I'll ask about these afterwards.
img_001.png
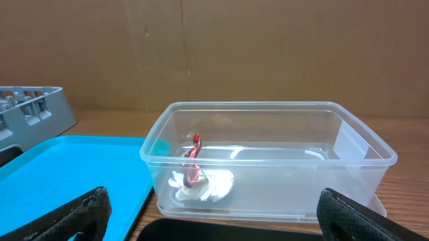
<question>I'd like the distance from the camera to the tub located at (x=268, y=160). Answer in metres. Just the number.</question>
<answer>0.253</answer>
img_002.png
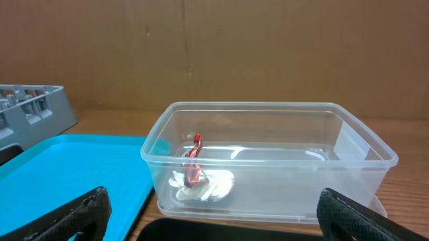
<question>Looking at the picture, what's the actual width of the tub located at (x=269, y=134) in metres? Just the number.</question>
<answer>0.290</answer>
